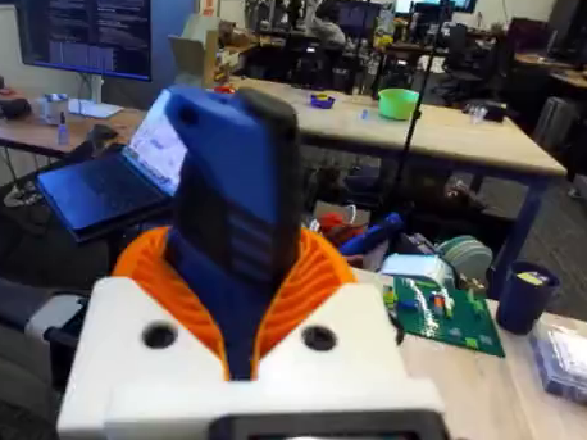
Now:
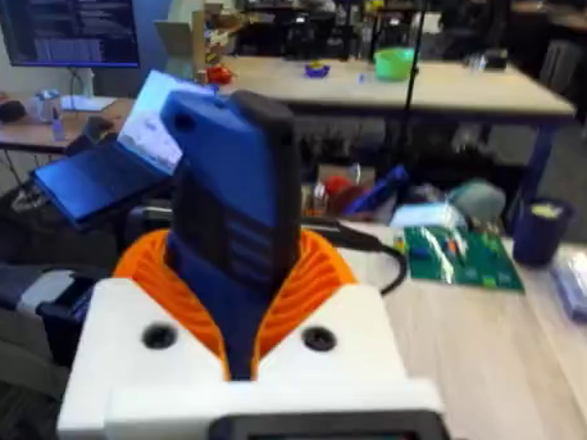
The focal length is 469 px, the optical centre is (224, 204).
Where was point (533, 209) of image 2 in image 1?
[519, 275]
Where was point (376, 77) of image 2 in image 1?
[378, 114]
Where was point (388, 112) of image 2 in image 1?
[387, 151]
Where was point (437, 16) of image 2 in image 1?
[442, 58]
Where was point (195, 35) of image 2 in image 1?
[207, 54]
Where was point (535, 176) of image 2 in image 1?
[522, 231]
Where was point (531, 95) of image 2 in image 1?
[524, 151]
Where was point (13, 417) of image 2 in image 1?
out of view
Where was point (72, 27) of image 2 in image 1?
[88, 34]
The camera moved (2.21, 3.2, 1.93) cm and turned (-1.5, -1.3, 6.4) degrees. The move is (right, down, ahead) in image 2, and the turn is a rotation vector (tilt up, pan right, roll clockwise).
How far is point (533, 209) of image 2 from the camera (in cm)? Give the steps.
Match in image 1: (519, 275)
Lens distortion: small
With the camera's turn undone = (519, 275) rotated by (1.5, 1.3, -6.4) degrees = (539, 229)
Parallax in y = 229 − 209 = 20 px
Pixels from centre = 229 − 204 = 25 px
Depth = (focal length × move down − pixels from centre × move ahead) ÷ parallax = (469 × 3.2 − 25 × 1.93) ÷ 20 = (1500.8 − 48.25) ÷ 20 = 1452.55 ÷ 20 = 72.6 cm
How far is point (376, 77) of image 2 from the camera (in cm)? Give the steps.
Match in image 1: (378, 114)
Lens distortion: small
With the camera's turn undone = (378, 114) rotated by (1.5, 1.3, -6.4) degrees = (379, 83)
Parallax in y = 83 − 77 = 6 px, too small to triangulate
Depth by eye ≈ 237.9 cm
